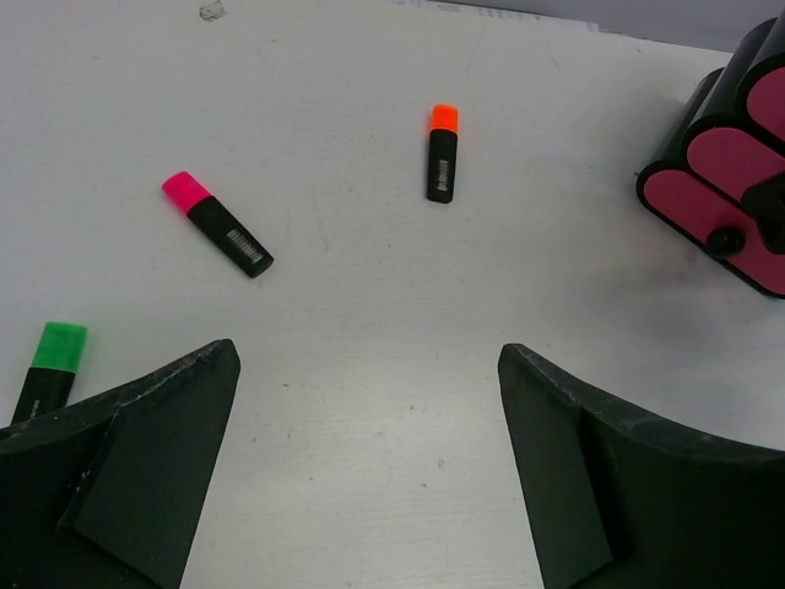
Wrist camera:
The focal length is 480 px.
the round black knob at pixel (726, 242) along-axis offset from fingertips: 24.0 centimetres
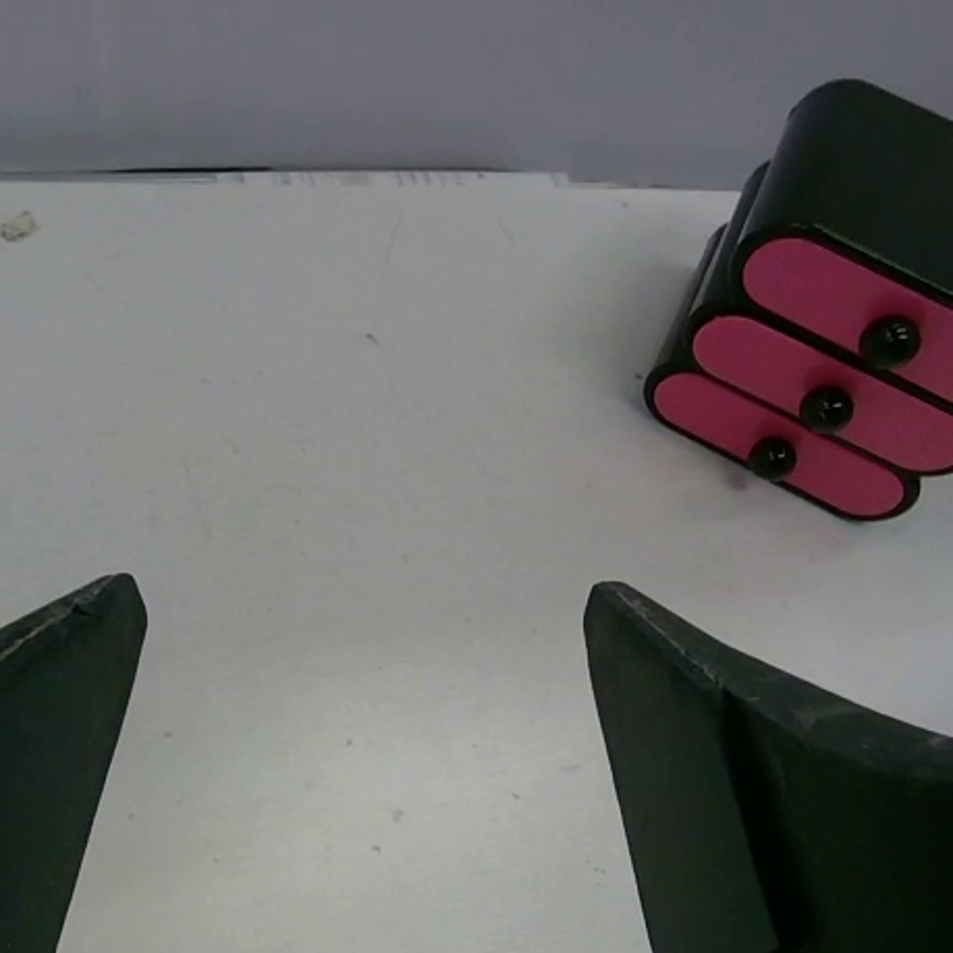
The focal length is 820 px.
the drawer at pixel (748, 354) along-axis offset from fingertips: 31.9 centimetres
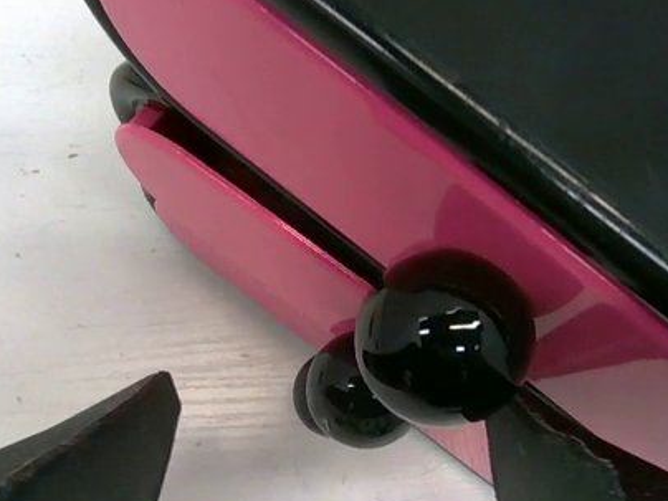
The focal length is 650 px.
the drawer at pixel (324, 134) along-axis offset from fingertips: 1.1 centimetres
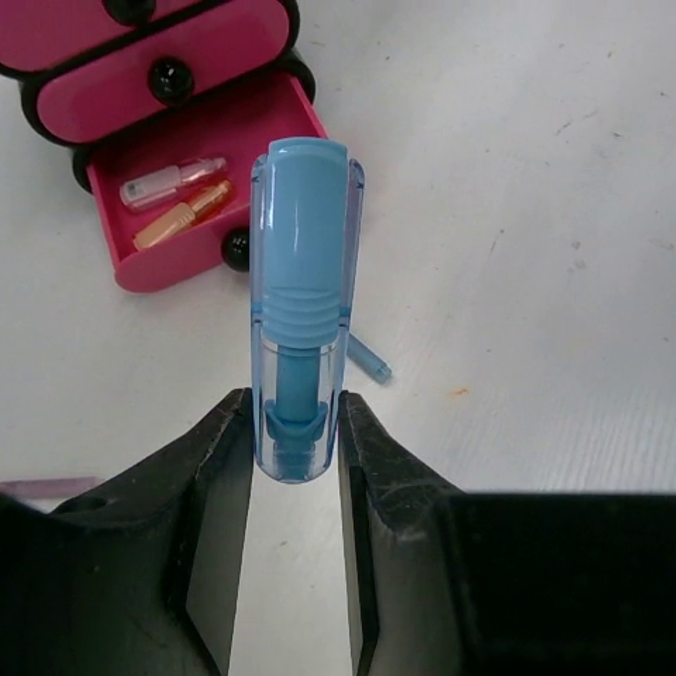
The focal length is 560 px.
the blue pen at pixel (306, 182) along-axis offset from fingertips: 2.7 centimetres
